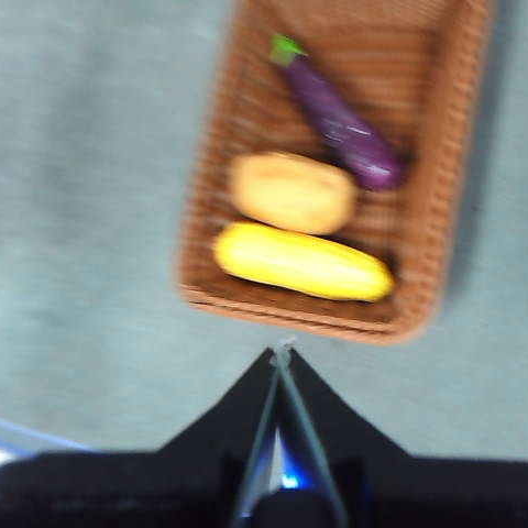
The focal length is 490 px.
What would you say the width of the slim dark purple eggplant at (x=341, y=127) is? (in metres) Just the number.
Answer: 0.030
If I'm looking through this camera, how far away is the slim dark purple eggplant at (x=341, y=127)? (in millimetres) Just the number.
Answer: 371
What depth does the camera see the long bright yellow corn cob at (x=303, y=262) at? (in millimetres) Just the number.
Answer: 370
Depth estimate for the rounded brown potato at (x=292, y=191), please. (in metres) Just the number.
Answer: 0.361
